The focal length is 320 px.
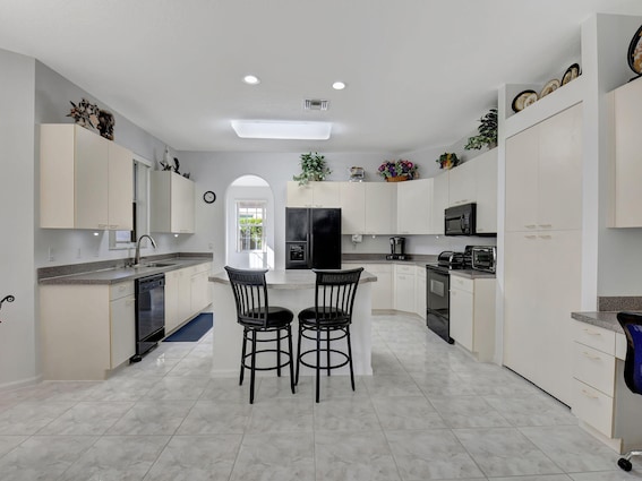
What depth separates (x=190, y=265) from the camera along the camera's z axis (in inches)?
183

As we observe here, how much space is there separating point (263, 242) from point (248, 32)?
5.84 meters

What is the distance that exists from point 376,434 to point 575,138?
2.45 meters

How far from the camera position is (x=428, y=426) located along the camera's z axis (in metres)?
2.15

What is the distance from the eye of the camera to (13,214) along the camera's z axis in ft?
8.63

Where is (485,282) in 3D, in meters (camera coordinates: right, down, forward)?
(1.66, 0.42, 3.24)

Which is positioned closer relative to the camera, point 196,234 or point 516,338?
point 516,338

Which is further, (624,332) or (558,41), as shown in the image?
(558,41)

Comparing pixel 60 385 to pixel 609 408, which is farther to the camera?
pixel 60 385

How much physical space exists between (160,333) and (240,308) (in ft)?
5.58

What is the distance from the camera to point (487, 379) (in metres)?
2.85

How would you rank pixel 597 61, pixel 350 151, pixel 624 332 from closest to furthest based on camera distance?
pixel 624 332
pixel 597 61
pixel 350 151

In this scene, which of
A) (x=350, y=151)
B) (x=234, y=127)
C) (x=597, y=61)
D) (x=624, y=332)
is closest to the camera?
(x=624, y=332)

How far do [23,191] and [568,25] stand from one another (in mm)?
4308

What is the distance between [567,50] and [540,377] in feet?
8.56

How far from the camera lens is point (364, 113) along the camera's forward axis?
3.81m

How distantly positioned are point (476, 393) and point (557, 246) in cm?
133

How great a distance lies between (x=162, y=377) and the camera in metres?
2.91

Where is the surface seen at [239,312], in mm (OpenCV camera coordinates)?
(-647, 576, 2569)

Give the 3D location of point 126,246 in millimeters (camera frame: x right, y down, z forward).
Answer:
(-2451, 71, 4090)

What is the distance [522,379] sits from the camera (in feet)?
9.29

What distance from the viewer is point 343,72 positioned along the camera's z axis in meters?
2.88

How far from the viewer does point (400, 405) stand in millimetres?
2403
